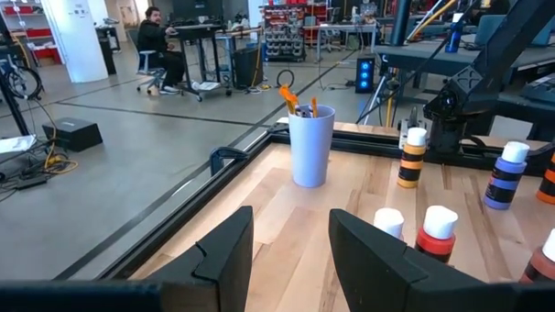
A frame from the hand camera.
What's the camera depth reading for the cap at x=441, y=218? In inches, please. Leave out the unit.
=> 11.0
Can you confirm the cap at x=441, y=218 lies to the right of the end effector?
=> Yes
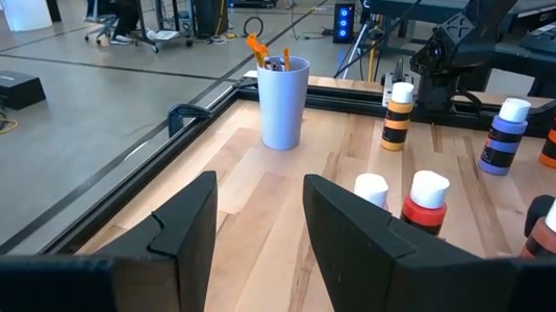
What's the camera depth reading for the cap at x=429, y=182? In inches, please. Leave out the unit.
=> 11.1
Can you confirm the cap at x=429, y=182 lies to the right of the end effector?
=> Yes
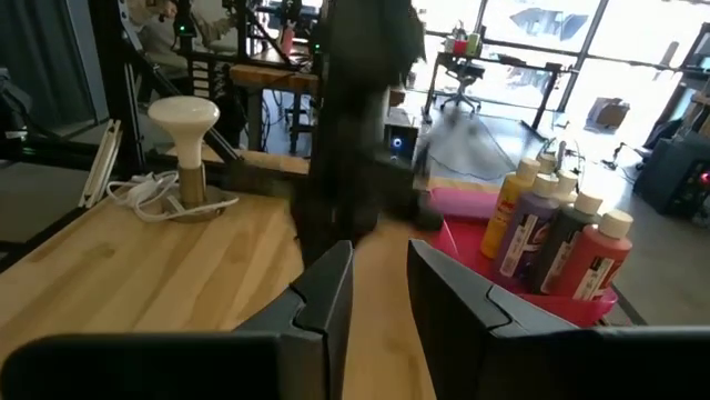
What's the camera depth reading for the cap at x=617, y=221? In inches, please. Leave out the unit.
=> 15.2
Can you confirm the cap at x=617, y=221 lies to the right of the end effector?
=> Yes
